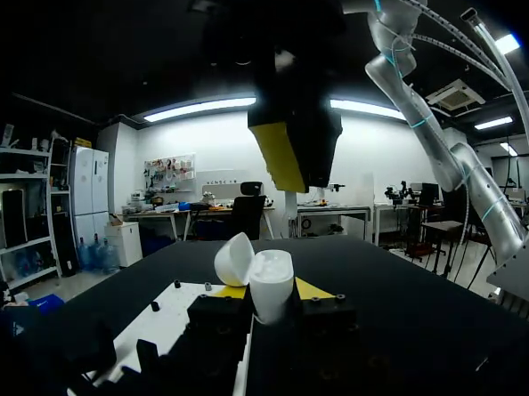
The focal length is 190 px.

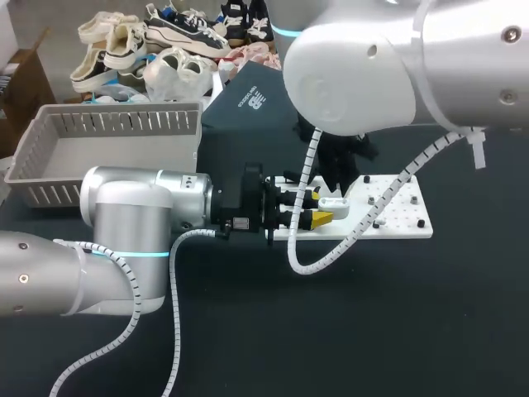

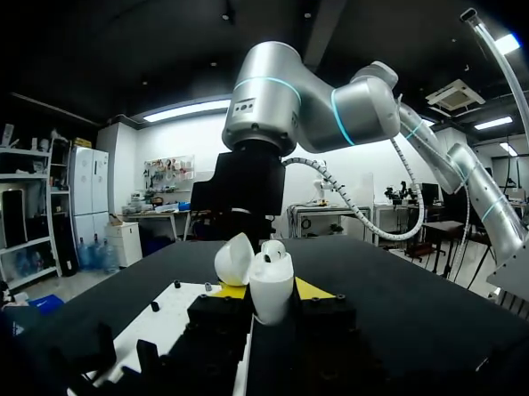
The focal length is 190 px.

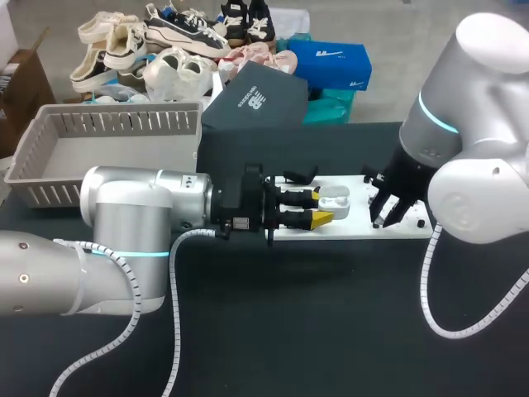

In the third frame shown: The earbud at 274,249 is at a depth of 0.12 m.
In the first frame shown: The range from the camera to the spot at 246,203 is 2.06 m.
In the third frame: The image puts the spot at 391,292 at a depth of 0.23 m.
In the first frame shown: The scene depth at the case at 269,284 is 0.09 m.
